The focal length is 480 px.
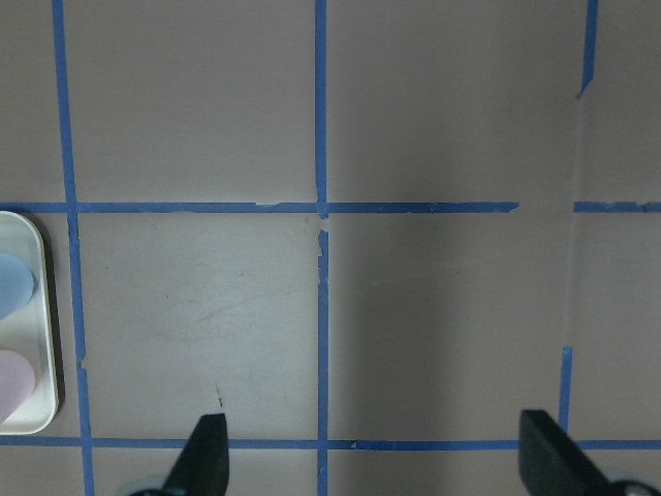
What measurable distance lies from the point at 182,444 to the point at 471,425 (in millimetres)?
297

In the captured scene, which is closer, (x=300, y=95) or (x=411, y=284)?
(x=300, y=95)

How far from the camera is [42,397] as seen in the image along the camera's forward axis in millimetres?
482

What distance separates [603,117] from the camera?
441mm

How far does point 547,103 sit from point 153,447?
0.51 m

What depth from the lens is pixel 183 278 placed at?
47.0 cm

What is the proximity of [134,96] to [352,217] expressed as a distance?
9.00 inches

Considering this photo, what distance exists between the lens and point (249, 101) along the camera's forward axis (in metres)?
0.44

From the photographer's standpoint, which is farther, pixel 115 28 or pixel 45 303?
pixel 45 303

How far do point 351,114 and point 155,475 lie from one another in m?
0.42

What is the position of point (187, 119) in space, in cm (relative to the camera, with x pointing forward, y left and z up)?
(44.5, 13.9, 11.8)

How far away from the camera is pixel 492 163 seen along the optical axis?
0.45m

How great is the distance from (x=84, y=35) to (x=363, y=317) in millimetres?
365

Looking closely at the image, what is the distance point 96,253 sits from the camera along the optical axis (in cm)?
46.7

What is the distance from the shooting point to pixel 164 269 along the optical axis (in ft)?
1.54

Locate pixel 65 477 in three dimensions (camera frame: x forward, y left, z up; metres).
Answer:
(0.505, 0.287, -0.242)

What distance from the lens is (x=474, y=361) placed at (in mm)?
480

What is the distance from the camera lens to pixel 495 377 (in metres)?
0.48

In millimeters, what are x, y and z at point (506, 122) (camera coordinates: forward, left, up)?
(443, -154, 115)

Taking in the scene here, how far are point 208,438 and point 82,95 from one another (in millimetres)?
422

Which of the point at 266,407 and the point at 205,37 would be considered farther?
the point at 266,407
